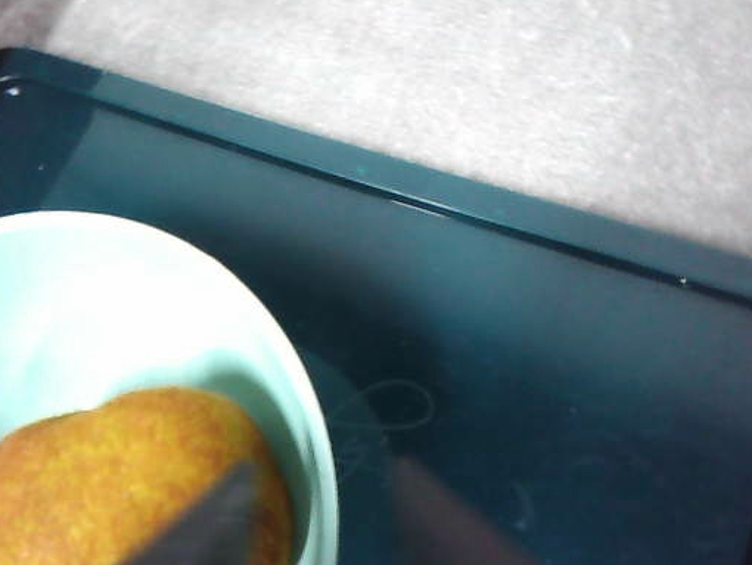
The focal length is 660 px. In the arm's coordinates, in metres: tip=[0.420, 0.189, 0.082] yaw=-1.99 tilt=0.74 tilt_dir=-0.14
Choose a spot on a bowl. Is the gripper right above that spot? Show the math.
Bowl: at (19, 319)
Going straight down, the gripper lands at: (326, 480)
Gap right in the image ≈ -0.075 m
Gap up in the image ≈ 0.038 m
Image right, in the arm's axes = (cos(yaw), sin(yaw)) = (cos(-1.99), sin(-1.99)) = (-0.407, -0.913)
Image up, in the arm's axes = (-sin(yaw), cos(yaw)) = (0.913, -0.407)
Move = gap right × image right + gap up × image up = -0.075 × (-0.407, -0.913) + 0.038 × (0.913, -0.407) = (0.065, 0.053) m
Goal = tip + move = (0.420, 0.189) + (0.065, 0.053) = (0.485, 0.242) m
Distance to move = √(0.065² + 0.053²) = 0.084 m
Lined up (within 0.02 m)? 0.084 ≥ 0.02, so no
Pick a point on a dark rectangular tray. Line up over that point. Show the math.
Dark rectangular tray: at (577, 363)
Going straight down, the gripper lands at: (326, 480)
Gap right in the image ≈ 0.052 m
Gap up in the image ≈ 0.031 m
Image right, in the arm's axes = (cos(yaw), sin(yaw)) = (cos(-1.99), sin(-1.99)) = (-0.407, -0.913)
Image up, in the arm's axes = (-sin(yaw), cos(yaw)) = (0.913, -0.407)
Move = gap right × image right + gap up × image up = 0.052 × (-0.407, -0.913) + 0.031 × (0.913, -0.407) = (0.007, -0.060) m
Goal = tip + move = (0.420, 0.189) + (0.007, -0.060) = (0.427, 0.129) m
Distance to move = √(0.007² + (-0.060)²) = 0.060 m
Lined up already (within 0.02 m)? 0.060 ≥ 0.02, so no
